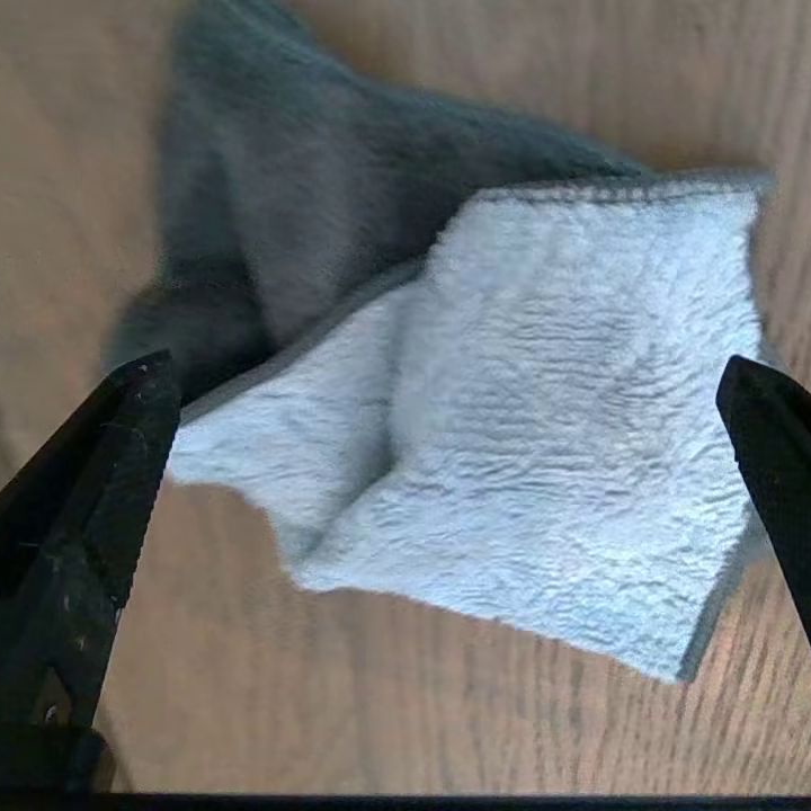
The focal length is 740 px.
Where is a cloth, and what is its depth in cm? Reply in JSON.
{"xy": [451, 409], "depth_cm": 16.8}
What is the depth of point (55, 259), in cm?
20.8
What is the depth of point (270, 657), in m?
0.276
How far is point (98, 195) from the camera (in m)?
0.194
